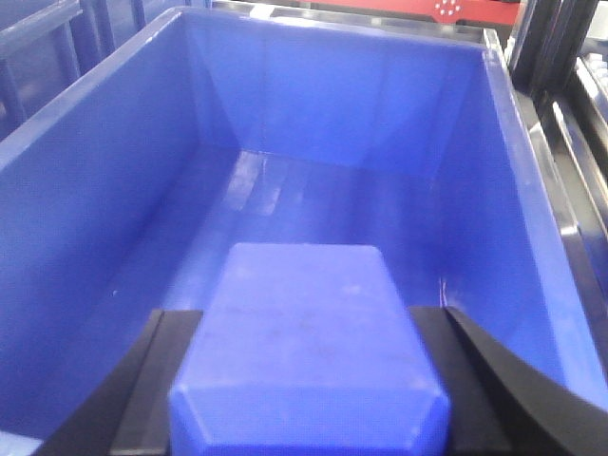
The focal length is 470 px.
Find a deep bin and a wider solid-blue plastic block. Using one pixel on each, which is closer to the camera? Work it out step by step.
Deep bin: pixel (224, 130), depth: about 60.4 cm
Wider solid-blue plastic block: pixel (307, 361), depth: about 7.1 cm
Comparison: 7.1 < 60.4
Closer to the camera: wider solid-blue plastic block
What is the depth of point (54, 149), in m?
0.340
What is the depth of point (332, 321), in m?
0.081
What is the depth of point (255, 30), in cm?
52.3
